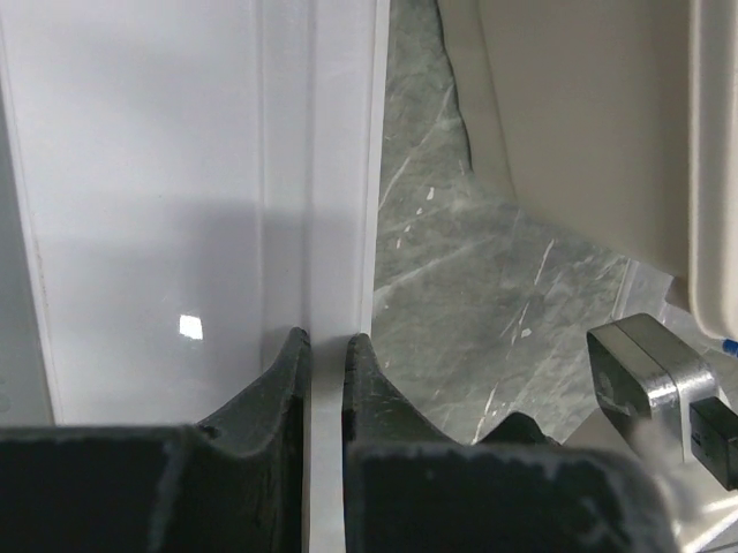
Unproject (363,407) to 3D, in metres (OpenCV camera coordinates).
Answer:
(-0.001, 0.023, 0.086)

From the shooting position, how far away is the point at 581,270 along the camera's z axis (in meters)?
0.336

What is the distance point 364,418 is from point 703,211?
0.109m

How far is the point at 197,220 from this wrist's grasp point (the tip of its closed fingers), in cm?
6.4

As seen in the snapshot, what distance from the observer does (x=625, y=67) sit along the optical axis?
141mm

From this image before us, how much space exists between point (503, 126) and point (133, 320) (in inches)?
6.58

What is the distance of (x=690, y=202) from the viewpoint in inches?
5.22

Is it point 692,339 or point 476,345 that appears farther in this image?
point 692,339

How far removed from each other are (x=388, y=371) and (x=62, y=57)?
0.691 ft

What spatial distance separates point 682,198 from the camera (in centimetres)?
14.2

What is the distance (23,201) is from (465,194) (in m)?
0.200

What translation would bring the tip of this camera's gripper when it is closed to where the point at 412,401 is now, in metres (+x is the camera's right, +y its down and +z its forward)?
(0.036, 0.058, 0.153)

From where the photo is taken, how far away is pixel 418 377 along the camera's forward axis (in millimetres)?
298

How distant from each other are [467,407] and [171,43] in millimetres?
269

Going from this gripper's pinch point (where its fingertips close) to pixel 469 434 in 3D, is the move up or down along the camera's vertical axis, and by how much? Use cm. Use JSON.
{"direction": "down", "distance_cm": 8.9}

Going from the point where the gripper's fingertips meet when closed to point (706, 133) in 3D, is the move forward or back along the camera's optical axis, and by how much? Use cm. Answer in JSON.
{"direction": "back", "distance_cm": 2.9}

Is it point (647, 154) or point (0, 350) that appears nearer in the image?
point (647, 154)

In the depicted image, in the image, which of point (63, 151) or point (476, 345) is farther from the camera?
point (476, 345)

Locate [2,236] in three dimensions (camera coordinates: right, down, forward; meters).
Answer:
(-0.124, -0.013, 0.164)

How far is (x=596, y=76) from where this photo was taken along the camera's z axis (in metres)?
0.153

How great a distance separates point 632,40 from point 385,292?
0.163 metres

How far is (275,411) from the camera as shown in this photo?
84 millimetres

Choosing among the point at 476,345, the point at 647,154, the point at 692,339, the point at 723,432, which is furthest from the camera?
the point at 692,339

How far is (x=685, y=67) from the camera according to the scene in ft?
0.400

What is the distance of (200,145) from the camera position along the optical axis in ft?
0.527

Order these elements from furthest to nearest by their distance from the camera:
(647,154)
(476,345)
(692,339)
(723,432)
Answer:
1. (692,339)
2. (476,345)
3. (723,432)
4. (647,154)

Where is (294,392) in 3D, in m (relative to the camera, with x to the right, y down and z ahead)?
(-0.014, 0.022, 0.095)
